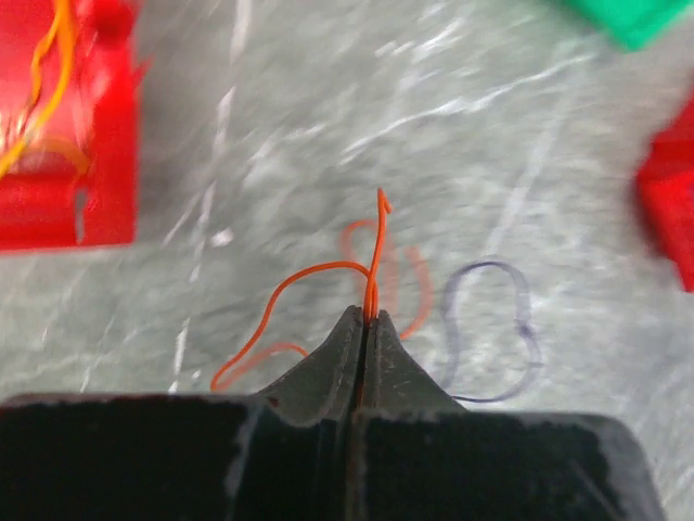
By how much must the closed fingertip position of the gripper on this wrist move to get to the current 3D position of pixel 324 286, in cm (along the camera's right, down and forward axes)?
(-1.8, -0.6, 8.6)

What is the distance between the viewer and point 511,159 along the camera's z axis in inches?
11.14

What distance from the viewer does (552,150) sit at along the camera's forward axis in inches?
11.79

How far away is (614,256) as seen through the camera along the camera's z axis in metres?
0.351

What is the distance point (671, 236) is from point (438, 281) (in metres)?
0.207

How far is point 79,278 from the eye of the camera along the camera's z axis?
0.612 ft

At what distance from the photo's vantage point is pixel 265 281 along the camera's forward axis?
221 mm

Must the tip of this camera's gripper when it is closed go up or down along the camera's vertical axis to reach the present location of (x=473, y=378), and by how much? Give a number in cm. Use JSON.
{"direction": "down", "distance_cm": 5.7}

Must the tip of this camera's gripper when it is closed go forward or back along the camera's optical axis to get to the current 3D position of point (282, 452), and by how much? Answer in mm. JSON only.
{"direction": "back", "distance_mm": 106}

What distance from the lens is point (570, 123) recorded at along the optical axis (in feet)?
1.001

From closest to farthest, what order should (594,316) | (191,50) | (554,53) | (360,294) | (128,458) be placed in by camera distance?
(128,458) < (191,50) < (360,294) < (554,53) < (594,316)

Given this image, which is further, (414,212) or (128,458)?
(414,212)

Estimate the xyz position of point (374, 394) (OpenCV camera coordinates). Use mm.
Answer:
(5, 23, 81)

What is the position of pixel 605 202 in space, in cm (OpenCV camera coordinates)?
(19.6, -4.4, 33.6)

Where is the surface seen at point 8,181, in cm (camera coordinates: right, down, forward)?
(-9.3, -2.2, 13.7)

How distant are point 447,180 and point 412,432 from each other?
243 millimetres

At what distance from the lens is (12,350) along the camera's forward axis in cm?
18.0

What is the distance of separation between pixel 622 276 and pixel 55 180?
380mm

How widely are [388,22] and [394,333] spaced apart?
0.582ft

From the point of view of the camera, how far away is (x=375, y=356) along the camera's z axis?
101mm

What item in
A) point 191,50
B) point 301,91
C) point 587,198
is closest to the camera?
point 191,50

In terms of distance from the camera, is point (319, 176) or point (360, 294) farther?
point (360, 294)

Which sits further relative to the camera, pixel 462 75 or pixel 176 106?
pixel 462 75

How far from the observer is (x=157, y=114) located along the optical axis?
19.1 cm

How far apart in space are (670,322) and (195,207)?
1.409 ft

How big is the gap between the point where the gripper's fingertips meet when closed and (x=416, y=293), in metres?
0.119

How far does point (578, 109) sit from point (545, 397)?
20.8cm
